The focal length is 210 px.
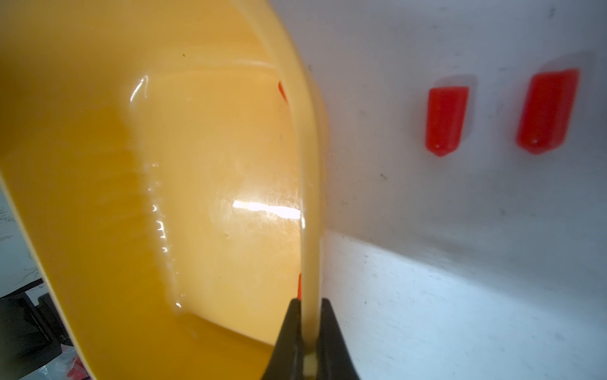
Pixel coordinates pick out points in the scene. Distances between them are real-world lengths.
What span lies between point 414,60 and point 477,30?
0.066ft

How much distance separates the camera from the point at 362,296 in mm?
130

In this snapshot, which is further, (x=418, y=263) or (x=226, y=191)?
(x=226, y=191)

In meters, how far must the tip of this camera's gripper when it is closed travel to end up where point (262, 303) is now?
0.069

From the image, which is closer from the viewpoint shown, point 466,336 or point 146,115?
point 466,336

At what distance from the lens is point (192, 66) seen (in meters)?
0.114

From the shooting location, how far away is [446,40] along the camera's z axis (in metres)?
0.079

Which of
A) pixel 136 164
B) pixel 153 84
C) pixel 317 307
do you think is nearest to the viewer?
pixel 317 307

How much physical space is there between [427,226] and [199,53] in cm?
13.9

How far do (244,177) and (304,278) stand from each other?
7.7 cm

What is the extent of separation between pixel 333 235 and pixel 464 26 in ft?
0.333

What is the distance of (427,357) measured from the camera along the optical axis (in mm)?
123

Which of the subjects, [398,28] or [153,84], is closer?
[398,28]

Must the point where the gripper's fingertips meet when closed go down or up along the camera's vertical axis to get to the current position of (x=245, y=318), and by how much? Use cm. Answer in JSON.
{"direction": "down", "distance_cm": 4.2}

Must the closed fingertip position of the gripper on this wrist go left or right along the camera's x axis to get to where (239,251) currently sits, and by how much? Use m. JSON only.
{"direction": "left", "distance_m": 0.044}

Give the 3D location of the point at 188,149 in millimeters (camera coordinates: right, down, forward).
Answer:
(-71, -23, 133)

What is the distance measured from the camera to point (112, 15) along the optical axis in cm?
10.5

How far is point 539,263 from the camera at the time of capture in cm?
8.8

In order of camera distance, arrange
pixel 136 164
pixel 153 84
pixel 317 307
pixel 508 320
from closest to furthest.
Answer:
pixel 317 307 → pixel 508 320 → pixel 153 84 → pixel 136 164

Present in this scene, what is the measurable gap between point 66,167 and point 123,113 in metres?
0.044

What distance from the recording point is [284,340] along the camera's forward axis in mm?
69

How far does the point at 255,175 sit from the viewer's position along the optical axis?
0.122 m

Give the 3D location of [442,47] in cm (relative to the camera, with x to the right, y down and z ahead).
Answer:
(5.3, -5.0, 8.0)

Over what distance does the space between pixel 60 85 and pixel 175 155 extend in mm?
62

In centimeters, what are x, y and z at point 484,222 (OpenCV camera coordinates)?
(7.9, 1.3, 9.2)

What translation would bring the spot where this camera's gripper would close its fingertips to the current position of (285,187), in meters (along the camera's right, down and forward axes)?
(-0.010, -0.052, 0.023)

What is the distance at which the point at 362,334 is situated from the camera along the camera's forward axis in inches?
5.47
